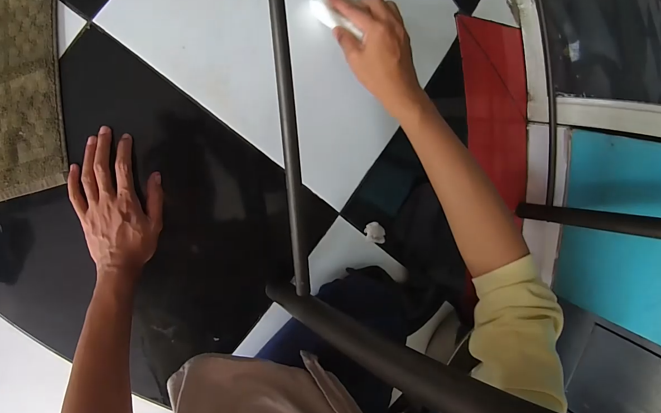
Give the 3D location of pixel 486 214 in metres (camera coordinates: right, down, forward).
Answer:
(0.158, 0.010, 0.322)

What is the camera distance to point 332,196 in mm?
460

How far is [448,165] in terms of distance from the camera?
0.34 meters

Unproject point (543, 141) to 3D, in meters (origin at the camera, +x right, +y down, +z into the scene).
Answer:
(0.427, -0.118, 0.578)

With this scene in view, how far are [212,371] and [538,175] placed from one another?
2.179ft

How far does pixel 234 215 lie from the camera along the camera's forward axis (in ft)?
2.67

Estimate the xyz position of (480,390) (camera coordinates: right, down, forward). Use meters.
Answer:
(0.097, 0.115, 0.178)

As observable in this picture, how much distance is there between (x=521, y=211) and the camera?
663 millimetres

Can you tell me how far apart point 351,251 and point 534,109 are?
0.48m

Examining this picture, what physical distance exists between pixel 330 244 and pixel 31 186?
0.39 m

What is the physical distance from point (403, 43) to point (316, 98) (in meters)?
0.14

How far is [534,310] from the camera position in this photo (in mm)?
261

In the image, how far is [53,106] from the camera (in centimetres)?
27.5

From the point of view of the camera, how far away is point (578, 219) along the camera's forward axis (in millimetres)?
589

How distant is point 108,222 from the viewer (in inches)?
12.21

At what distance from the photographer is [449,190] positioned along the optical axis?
340 mm
